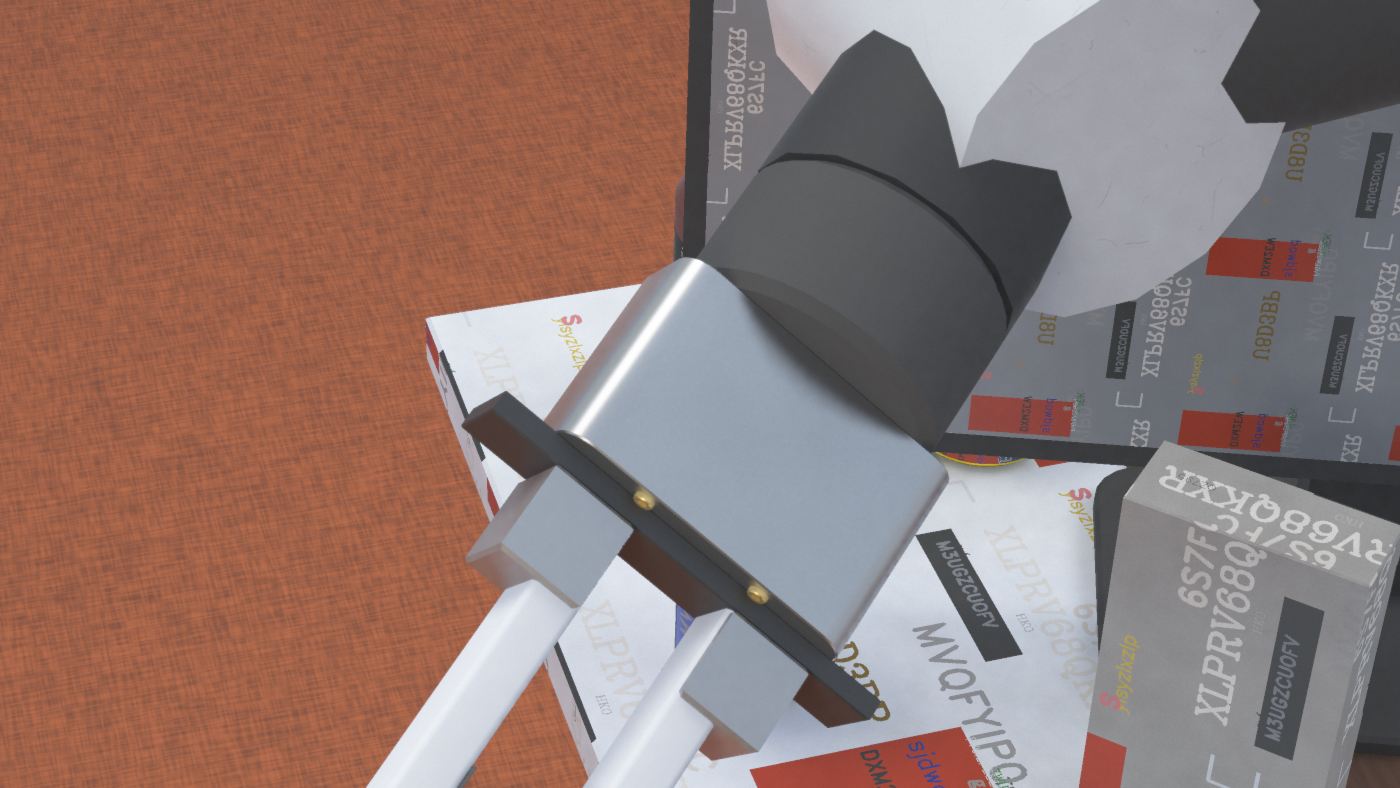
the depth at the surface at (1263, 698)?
~1.074 m

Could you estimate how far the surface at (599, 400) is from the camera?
~0.643 m

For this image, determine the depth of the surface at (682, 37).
~3.404 m

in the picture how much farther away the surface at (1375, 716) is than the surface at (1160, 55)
~0.522 m

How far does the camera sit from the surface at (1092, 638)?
~1.249 m

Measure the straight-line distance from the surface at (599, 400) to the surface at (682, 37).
~2.793 m

